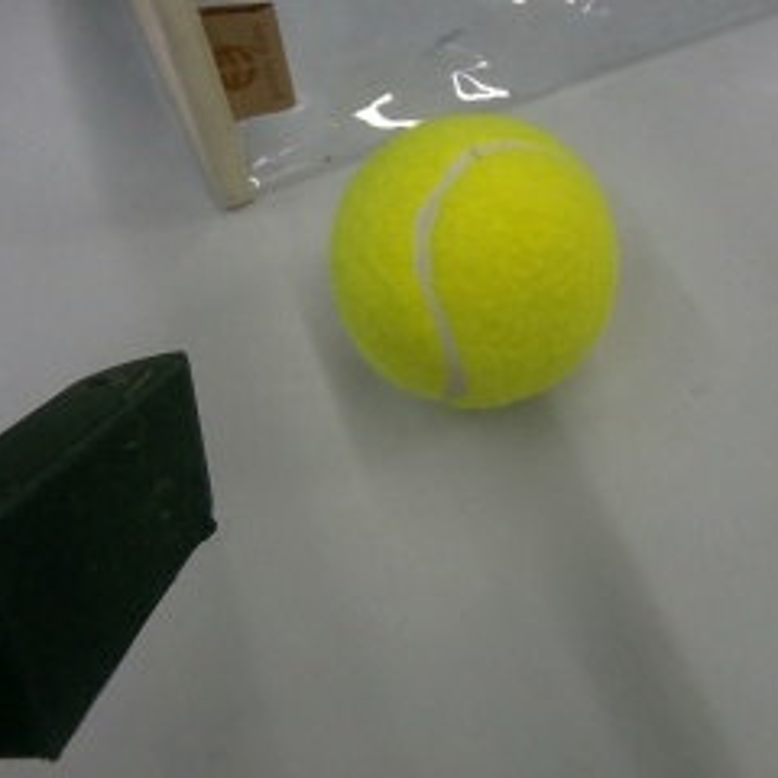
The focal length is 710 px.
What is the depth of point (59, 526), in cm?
6.1
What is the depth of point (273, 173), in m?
0.216
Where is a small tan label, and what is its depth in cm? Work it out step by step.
Position in the image: (241, 56)
Edge pixels: (219, 66), (282, 50)
Size in the image = √((282 − 219)² + (66 − 50)²) = 65 px
Real size ≈ 1.6 cm
Depth = focal length × real size / size in the image = 710 × 1.6 / 65 = 17.5 cm
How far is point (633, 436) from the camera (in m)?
0.183
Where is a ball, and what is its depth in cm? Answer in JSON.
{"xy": [478, 257], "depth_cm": 13.3}
